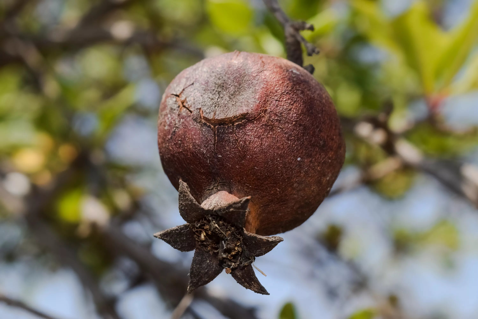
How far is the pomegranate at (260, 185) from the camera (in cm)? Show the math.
Endpoints: (257, 52), (257, 293)
True size: about 7.8 cm
Apparent size = 293 - 52 = 241 px
Focal length: about 1900 px
Distance from the camera = focal length * true size / apparent size = 1900 * 7.8 / 241 = 61.5 cm
